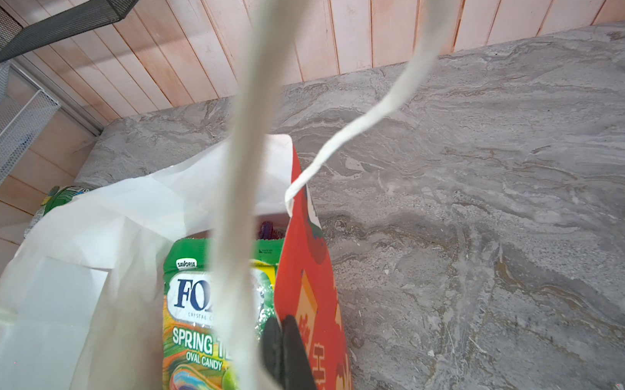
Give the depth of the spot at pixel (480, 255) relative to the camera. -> About 33.4 cm.
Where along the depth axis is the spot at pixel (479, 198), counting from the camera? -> About 36.4 cm.
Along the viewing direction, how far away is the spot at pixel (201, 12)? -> About 44.2 cm.
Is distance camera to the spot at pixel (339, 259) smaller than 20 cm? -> No.
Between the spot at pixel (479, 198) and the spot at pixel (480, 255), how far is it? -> About 7.2 cm.
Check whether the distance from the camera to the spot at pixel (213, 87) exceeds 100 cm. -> No.
